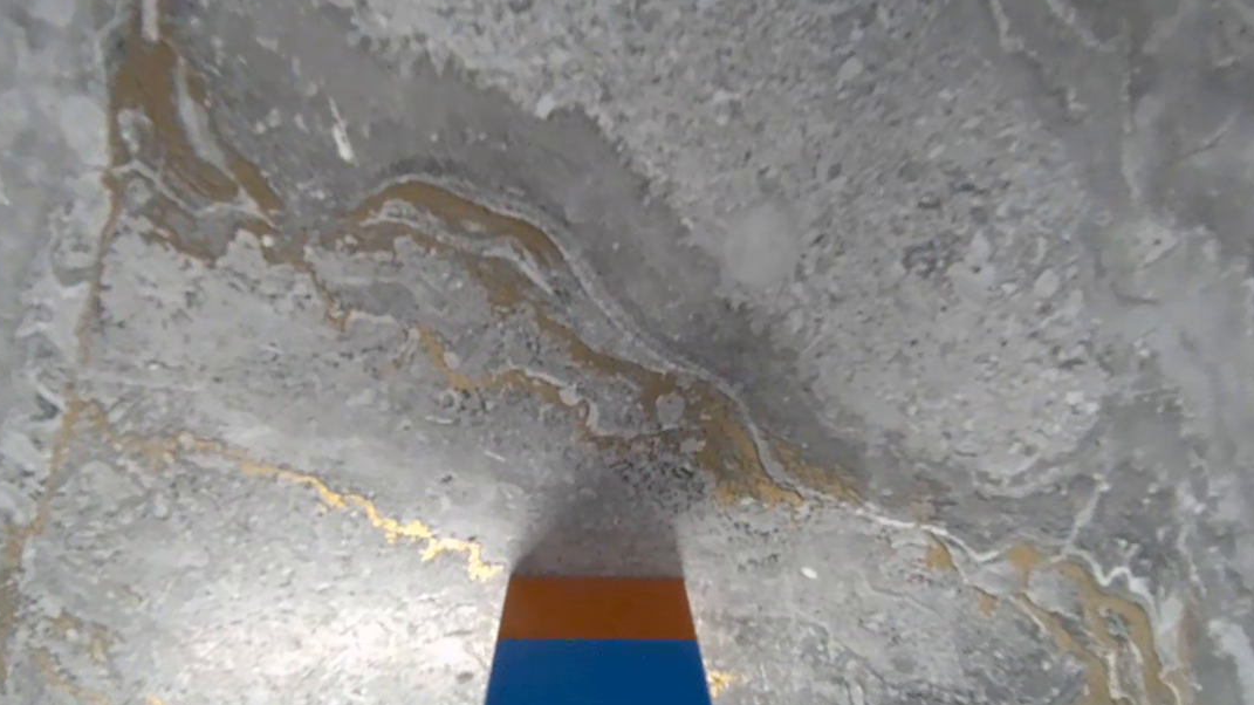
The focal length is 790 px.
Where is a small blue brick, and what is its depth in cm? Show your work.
Pixel: (566, 685)
Edges: (489, 685), (708, 686)
Size in the image = √((708 − 489)² + (686 − 685)²) = 219 px
Real size ≈ 3.1 cm
Distance = focal length × real size / size in the image = 790 × 3.1 / 219 = 11.2 cm
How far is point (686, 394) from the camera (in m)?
0.13
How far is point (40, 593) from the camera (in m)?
0.14
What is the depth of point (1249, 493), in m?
0.14
